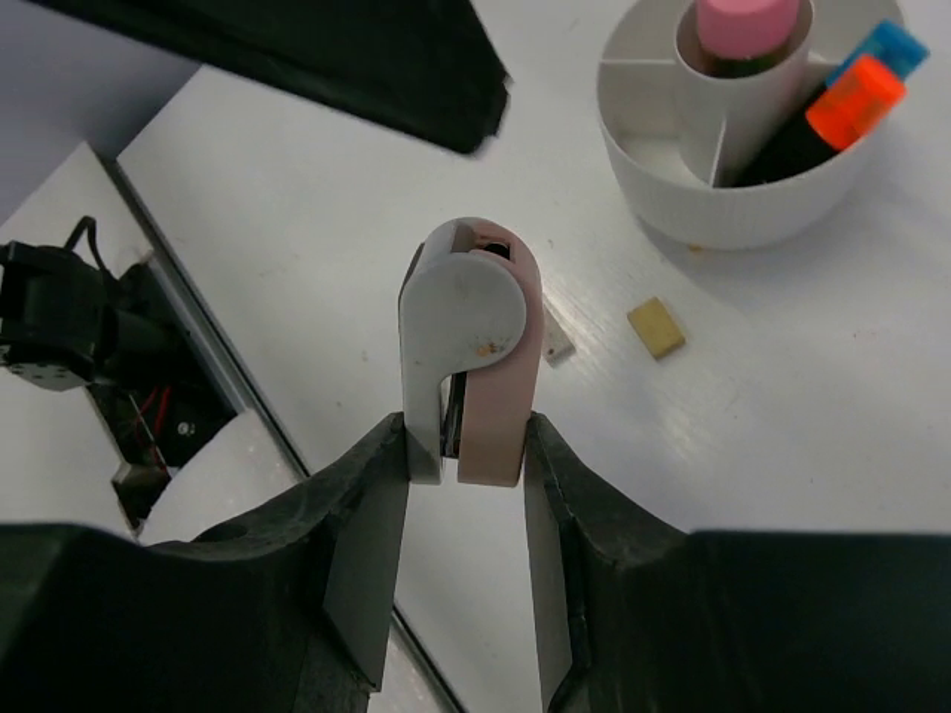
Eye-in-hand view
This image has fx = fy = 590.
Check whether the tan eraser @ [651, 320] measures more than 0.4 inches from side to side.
yes

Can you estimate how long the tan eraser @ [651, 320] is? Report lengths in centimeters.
3.3 centimeters

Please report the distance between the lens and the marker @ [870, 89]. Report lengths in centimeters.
25.4 centimeters

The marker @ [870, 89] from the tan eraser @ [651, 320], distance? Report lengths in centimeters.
15.9 centimeters

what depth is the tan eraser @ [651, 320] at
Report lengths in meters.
0.361 meters

